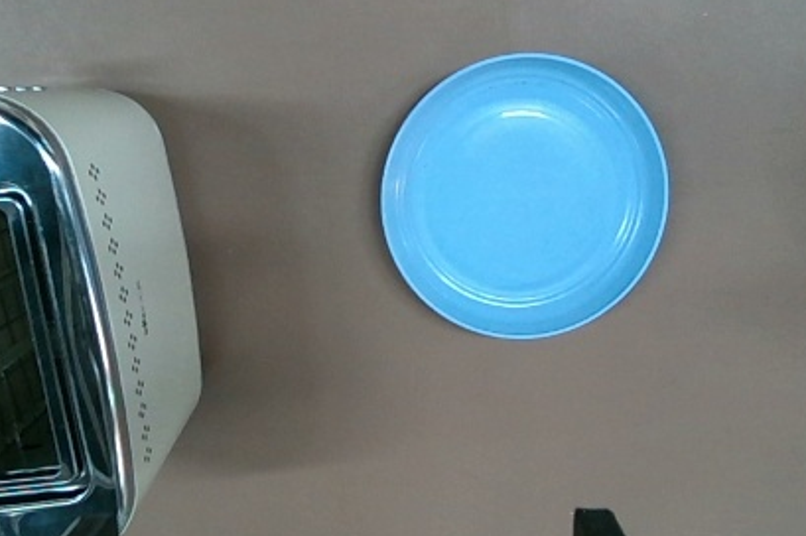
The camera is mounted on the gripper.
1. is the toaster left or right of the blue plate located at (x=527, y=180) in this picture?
Left.
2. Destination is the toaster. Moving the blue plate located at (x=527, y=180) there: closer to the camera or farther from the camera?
Closer.
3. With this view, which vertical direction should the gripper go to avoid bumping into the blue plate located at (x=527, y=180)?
Down.
